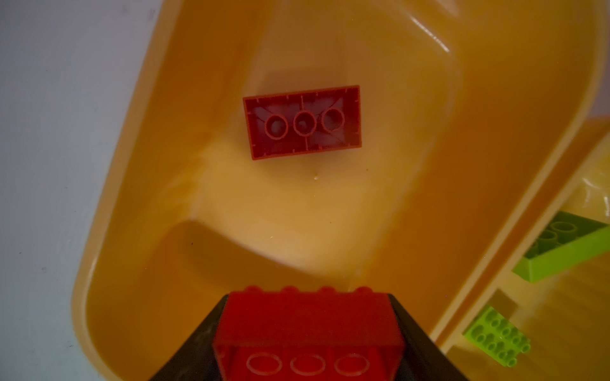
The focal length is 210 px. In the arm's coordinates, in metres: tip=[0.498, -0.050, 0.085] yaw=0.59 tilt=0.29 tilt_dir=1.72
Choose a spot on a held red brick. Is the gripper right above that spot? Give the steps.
Held red brick: pixel (307, 318)
Spot straight below the gripper: (305, 310)
Error right in the image ≈ -0.002 m
Error up in the image ≈ 0.016 m, ignoring height (the point only appears below the landing spot because of the viewpoint)
Image right, in the arm's axes = (cos(yaw), sin(yaw)) = (cos(0.59), sin(0.59)) = (0.831, 0.556)
Image up, in the arm's axes = (-sin(yaw), cos(yaw)) = (-0.556, 0.831)
Move = error right · image right + error up · image up = -0.002 · (0.831, 0.556) + 0.016 · (-0.556, 0.831) = (-0.011, 0.012) m
New position = tip + move = (0.498, -0.050) + (-0.011, 0.012) = (0.487, -0.038) m
Length of the move = √((-0.011)² + 0.012²) = 0.016 m
Lined up (within 0.02 m)? 0.016 < 0.02, so yes
